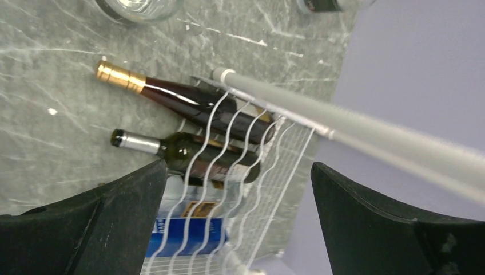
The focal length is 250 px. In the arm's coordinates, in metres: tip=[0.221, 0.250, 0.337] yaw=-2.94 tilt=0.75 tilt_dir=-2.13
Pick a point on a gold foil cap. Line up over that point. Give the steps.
Gold foil cap: pixel (111, 74)
Going straight down, the gripper lands at: (143, 94)
Offset right in the image ≈ -0.038 m
Offset up in the image ≈ 0.031 m
Image right, in the arm's axes = (cos(yaw), sin(yaw)) = (cos(-2.94), sin(-2.94)) = (-0.980, -0.200)
Image up, in the arm's axes = (-sin(yaw), cos(yaw)) = (0.200, -0.980)
Move = offset right * image right + offset up * image up = -0.038 * (-0.980, -0.200) + 0.031 * (0.200, -0.980) = (0.043, -0.023) m
New position = tip + move = (0.221, 0.250) + (0.043, -0.023) = (0.264, 0.227) m
Length of the move = sqrt(0.043^2 + (-0.023)^2) = 0.049 m
Lined up before the move (within 0.02 m)? 0.049 >= 0.02, so no
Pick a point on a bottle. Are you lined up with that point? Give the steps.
Bottle: pixel (191, 100)
Going straight down, the gripper lands at: (143, 94)
Offset right in the image ≈ 0.071 m
Offset up in the image ≈ -0.018 m
Image right, in the arm's axes = (cos(yaw), sin(yaw)) = (cos(-2.94), sin(-2.94)) = (-0.980, -0.200)
Image up, in the arm's axes = (-sin(yaw), cos(yaw)) = (0.200, -0.980)
Move = offset right * image right + offset up * image up = 0.071 * (-0.980, -0.200) + (-0.018) * (0.200, -0.980) = (-0.073, 0.003) m
New position = tip + move = (0.221, 0.250) + (-0.073, 0.003) = (0.148, 0.253) m
Length of the move = sqrt((-0.073)^2 + 0.003^2) = 0.073 m
Lined up (within 0.02 m)? 0.073 >= 0.02, so no
